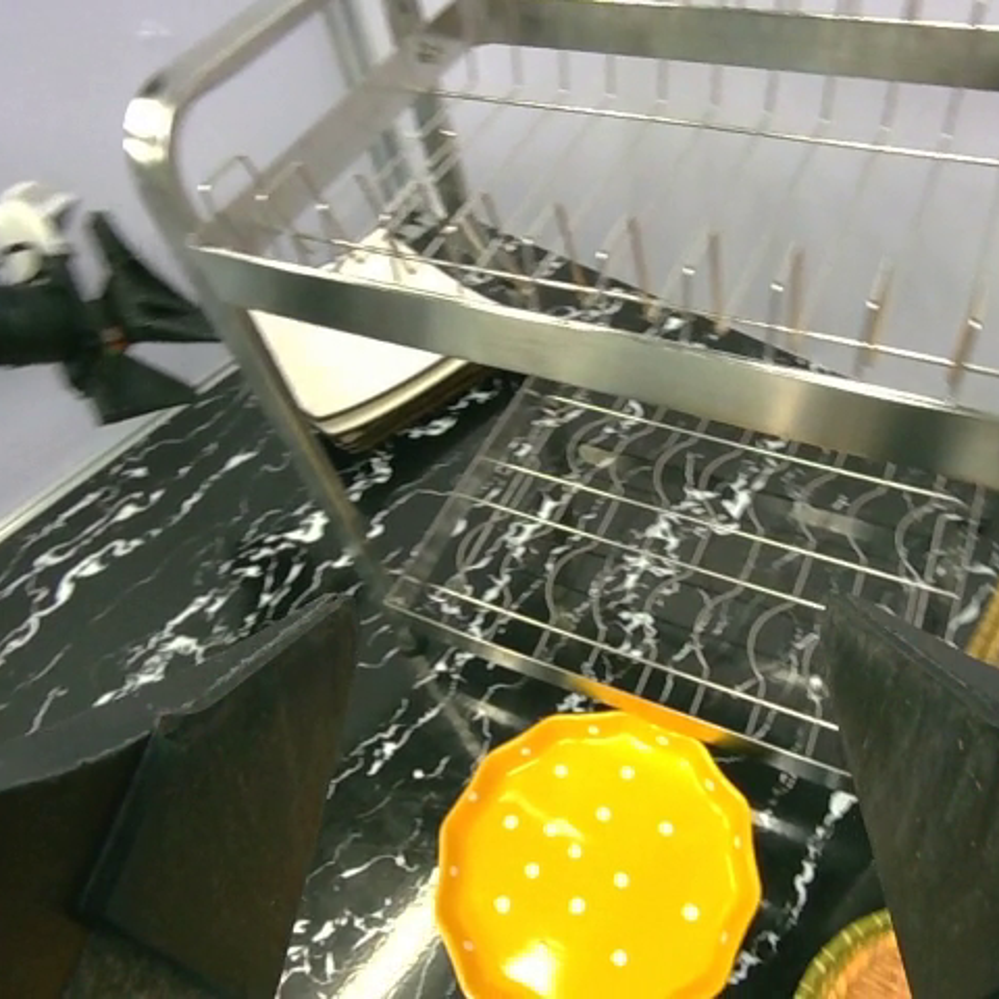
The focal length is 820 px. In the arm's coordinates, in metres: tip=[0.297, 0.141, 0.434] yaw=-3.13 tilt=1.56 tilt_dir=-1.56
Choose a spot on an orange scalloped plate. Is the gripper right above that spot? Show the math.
Orange scalloped plate: pixel (600, 875)
Spot straight below the gripper: (661, 997)
Gap right in the picture ≈ -0.033 m
Gap up in the picture ≈ 0.062 m
Picture right, in the arm's axes = (cos(yaw), sin(yaw)) = (cos(-3.13), sin(-3.13)) = (-1.000, -0.012)
Picture up, in the arm's axes = (-sin(yaw), cos(yaw)) = (0.012, -1.000)
Move = gap right * picture right + gap up * picture up = -0.033 * (-1.000, -0.012) + 0.062 * (0.012, -1.000) = (0.034, -0.062) m
Goal = tip + move = (0.297, 0.141) + (0.034, -0.062) = (0.331, 0.079) m
Distance to move = sqrt(0.034^2 + (-0.062)^2) = 0.071 m
Lined up (within 0.02 m)? 0.071 >= 0.02, so no
